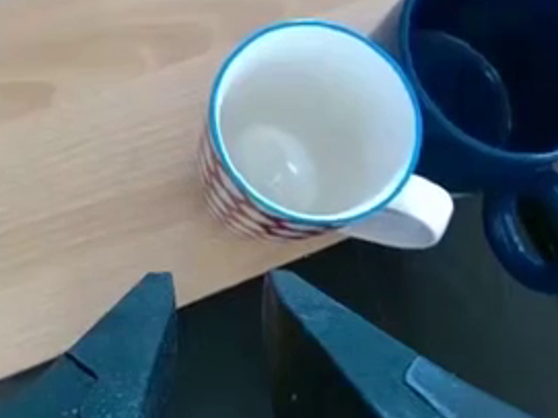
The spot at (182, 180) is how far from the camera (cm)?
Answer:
35.8 centimetres
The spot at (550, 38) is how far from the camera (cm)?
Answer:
35.9 centimetres
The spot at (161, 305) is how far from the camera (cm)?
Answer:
9.0 centimetres
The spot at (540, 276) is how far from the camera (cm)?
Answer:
35.2 centimetres
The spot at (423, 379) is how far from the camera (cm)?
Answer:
7.3 centimetres
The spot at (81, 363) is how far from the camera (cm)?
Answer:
7.2 centimetres
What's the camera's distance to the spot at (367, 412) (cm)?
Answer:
6.7 centimetres
